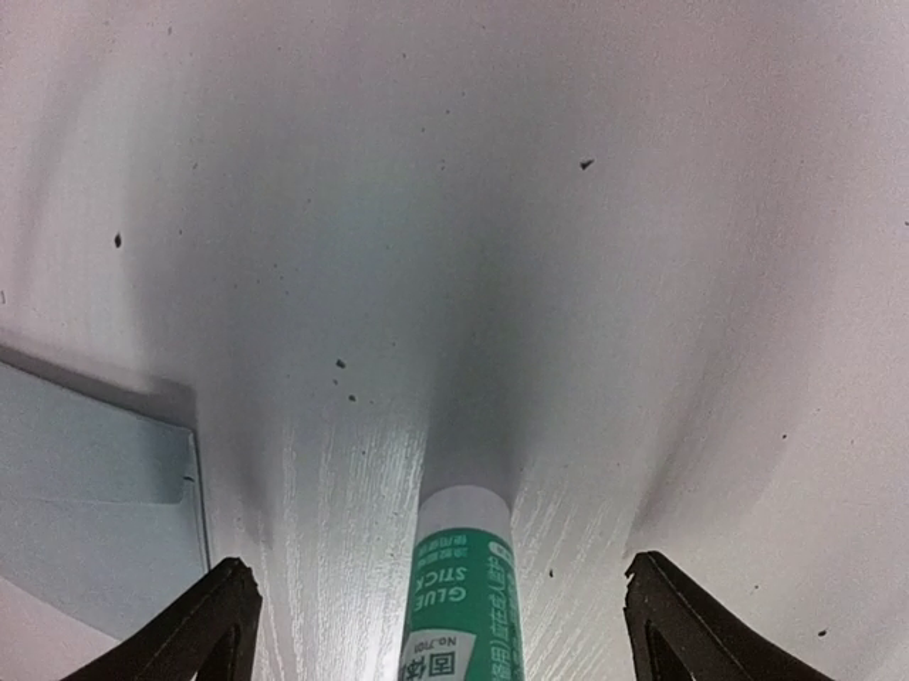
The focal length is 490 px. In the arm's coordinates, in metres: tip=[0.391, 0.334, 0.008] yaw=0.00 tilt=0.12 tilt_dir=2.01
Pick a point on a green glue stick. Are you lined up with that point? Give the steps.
Green glue stick: at (462, 623)
Where the gripper would land: (443, 560)
Offset right in the image ≈ 0.005 m
Offset up in the image ≈ 0.015 m (measured parallel to the ground, though from here the point appears below the landing spot)
Image right, in the arm's axes = (cos(yaw), sin(yaw)) = (cos(0.00), sin(0.00)) = (1.000, 0.000)
Image up, in the arm's axes = (-sin(yaw), cos(yaw)) = (0.000, 1.000)
Move = offset right × image right + offset up × image up = 0.005 × (1.000, 0.000) + 0.015 × (0.000, 1.000) = (0.005, 0.015) m
New position = tip + move = (0.391, 0.334) + (0.005, 0.015) = (0.396, 0.349) m
Length of the move = √(0.005² + 0.015²) = 0.016 m
Lined up (within 0.02 m)? 0.016 < 0.02, so yes
